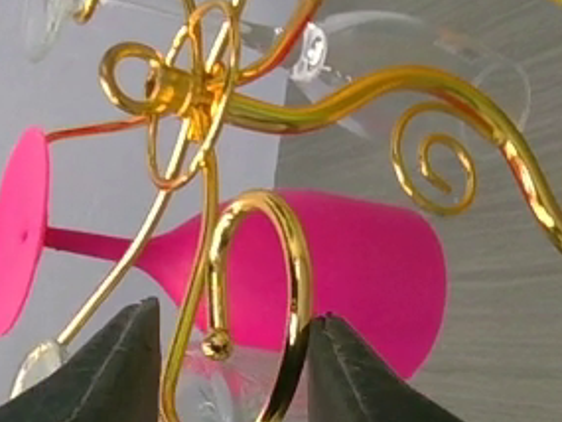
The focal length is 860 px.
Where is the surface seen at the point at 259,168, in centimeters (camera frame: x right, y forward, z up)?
(-2.6, 96.2, 4.7)

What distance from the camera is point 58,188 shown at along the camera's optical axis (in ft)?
2.814

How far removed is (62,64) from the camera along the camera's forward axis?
2.872 ft

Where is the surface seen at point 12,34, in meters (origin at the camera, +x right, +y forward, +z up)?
(-0.272, 0.853, 0.178)

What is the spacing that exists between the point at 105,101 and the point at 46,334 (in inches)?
9.80

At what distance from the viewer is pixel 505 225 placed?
1.936 feet

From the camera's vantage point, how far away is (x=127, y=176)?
0.895 meters

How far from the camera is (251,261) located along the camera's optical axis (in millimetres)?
336

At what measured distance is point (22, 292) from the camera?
0.282 meters

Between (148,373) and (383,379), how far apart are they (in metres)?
0.047

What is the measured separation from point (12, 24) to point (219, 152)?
25.4cm

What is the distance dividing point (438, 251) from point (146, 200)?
1.917 feet

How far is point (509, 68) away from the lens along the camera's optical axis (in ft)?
1.942

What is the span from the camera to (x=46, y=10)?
328 mm

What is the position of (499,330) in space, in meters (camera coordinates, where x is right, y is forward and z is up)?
(0.145, 0.574, -0.080)

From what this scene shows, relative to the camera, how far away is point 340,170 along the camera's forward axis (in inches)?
31.55
